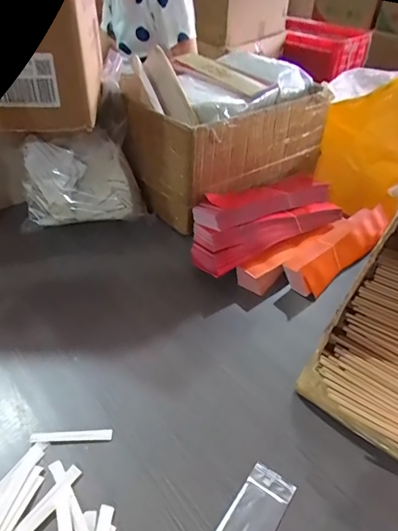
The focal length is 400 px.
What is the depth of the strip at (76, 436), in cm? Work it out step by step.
Endpoints: (30, 437), (112, 435)
Physical span ≈ 9.6 cm
Apparent span = √((112 - 30)² + (437 - 435)²) = 82 px
Depth = focal length × physical span / apparent span = 400 × 9.6 / 82 = 46.8 cm
